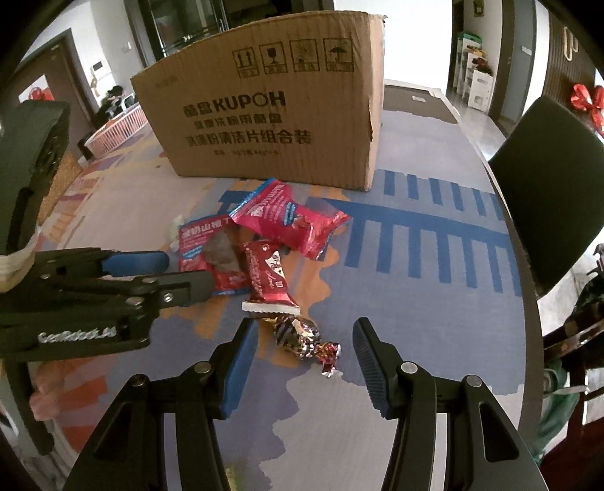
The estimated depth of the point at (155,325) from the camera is 5.9in.
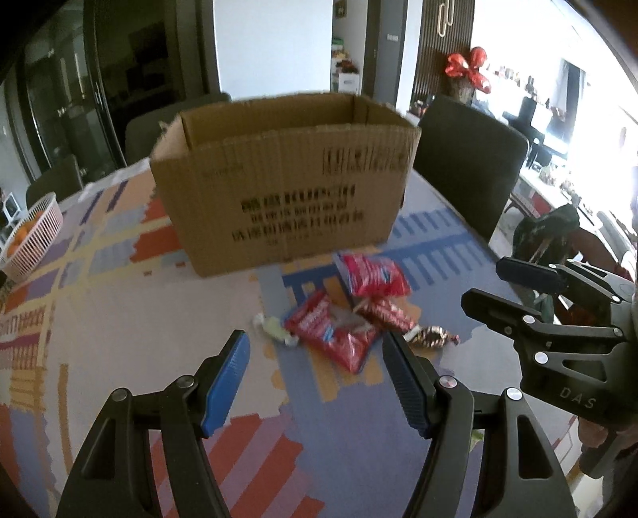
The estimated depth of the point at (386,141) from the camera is 7.0in.
